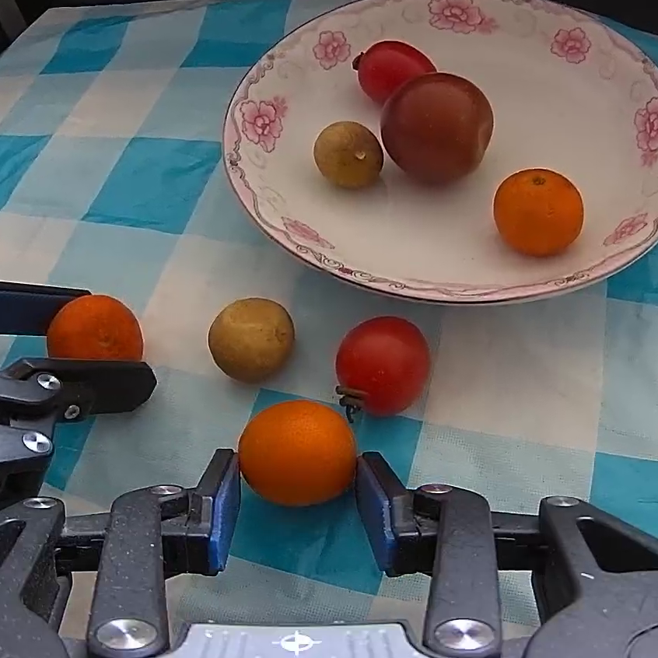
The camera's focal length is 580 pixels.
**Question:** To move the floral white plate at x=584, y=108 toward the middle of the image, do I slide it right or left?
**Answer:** left

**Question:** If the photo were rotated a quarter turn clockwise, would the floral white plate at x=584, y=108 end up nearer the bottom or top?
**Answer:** bottom

